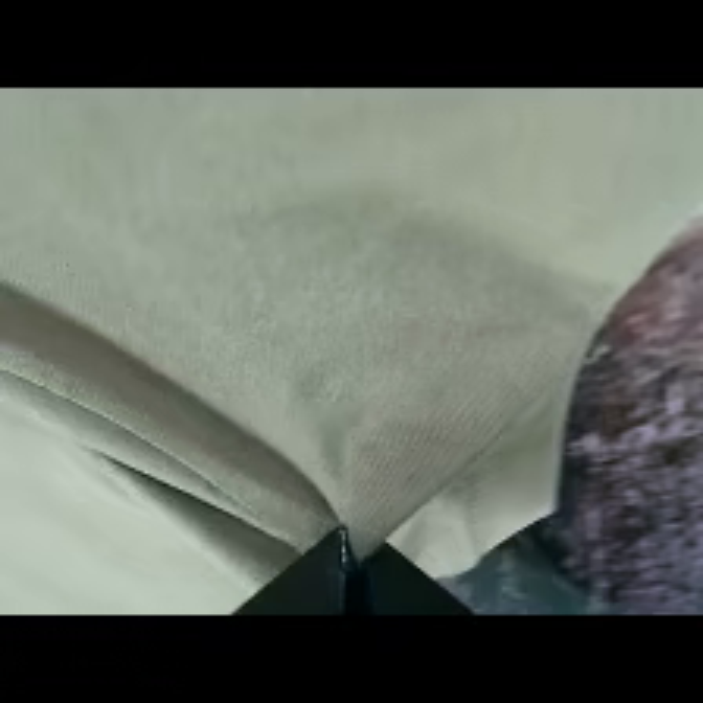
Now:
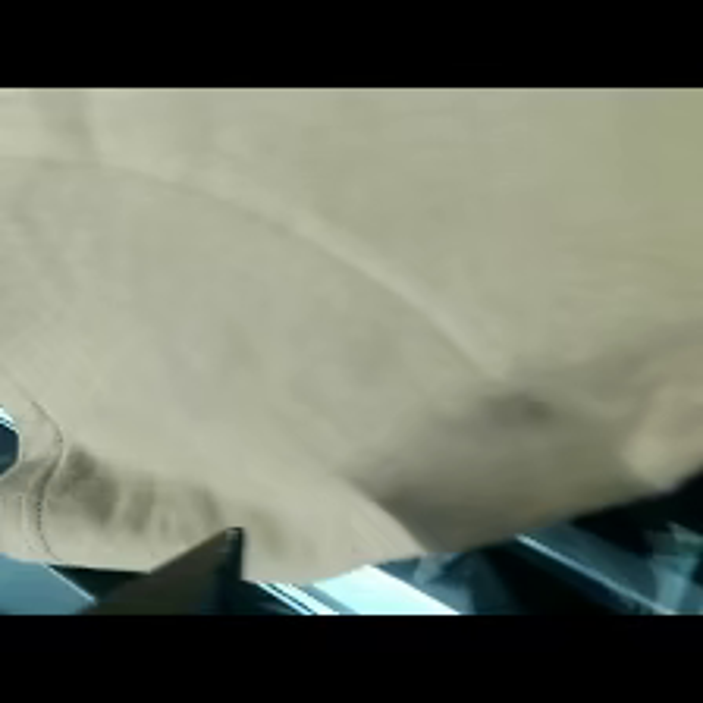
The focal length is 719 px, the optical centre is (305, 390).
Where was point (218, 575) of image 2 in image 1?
on the gripper
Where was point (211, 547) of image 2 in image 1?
on the gripper
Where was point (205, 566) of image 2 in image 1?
on the gripper
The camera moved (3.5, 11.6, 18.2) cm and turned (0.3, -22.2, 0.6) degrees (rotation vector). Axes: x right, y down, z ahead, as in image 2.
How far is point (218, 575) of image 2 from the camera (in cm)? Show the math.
In image 1: it moves with the camera, so can't triangulate
Depth by eye ≈ 16.9 cm
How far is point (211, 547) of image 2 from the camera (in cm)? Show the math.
In image 1: it moves with the camera, so can't triangulate
Depth by eye ≈ 17.5 cm
